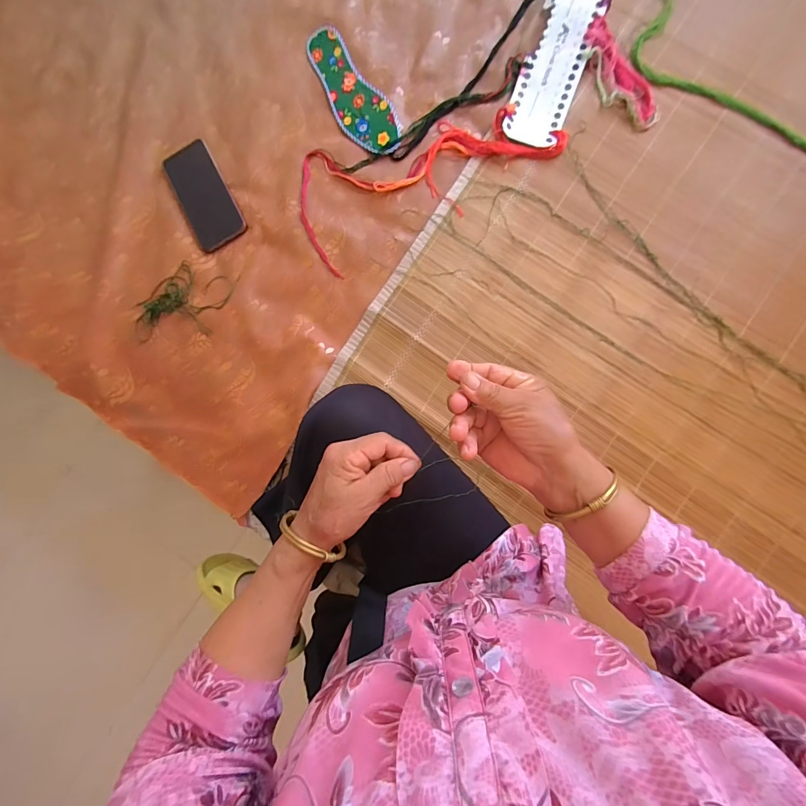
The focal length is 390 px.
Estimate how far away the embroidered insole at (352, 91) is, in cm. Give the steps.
Edge pixels: (308, 38), (390, 147)
Physical size across the view ≈ 20.1 cm
Size in the image = √((390 - 308)² + (147 - 38)²) = 136 px
Distance = focal length × physical size / size in the image = 390 × 20.1 / 136 = 57.6 cm
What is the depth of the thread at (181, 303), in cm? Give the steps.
Edge pixels: (137, 303), (227, 303)
Physical size across the view ≈ 13.5 cm
Size in the image = 227 - 137 = 90 px
Distance = focal length × physical size / size in the image = 390 × 13.5 / 90 = 58.5 cm
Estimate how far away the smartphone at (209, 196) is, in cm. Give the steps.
Edge pixels: (177, 150), (227, 244)
Physical size across the view ≈ 15.9 cm
Size in the image = √((227 - 177)² + (244 - 150)²) = 106 px
Distance = focal length × physical size / size in the image = 390 × 15.9 / 106 = 58.5 cm
